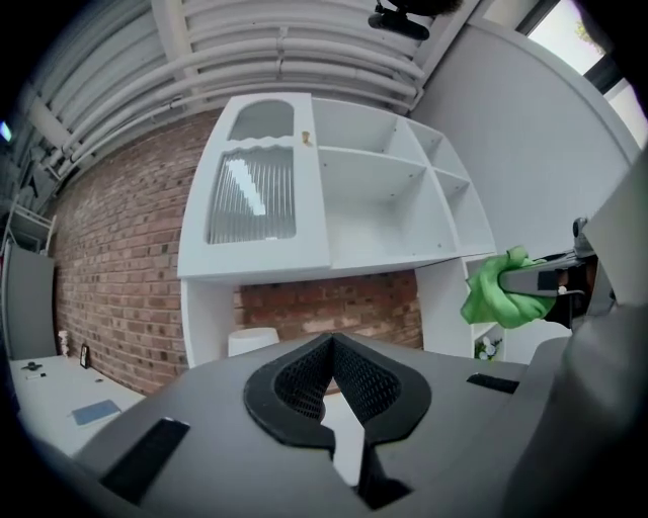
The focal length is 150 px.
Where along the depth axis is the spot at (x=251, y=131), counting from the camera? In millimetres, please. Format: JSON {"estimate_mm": 332}
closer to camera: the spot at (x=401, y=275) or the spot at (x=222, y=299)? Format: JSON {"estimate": "spot at (x=222, y=299)"}
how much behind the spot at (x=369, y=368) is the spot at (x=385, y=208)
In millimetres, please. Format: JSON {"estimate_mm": 585}
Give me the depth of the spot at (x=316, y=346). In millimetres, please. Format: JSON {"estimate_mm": 86}
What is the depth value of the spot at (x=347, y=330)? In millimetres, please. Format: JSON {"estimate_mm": 579}
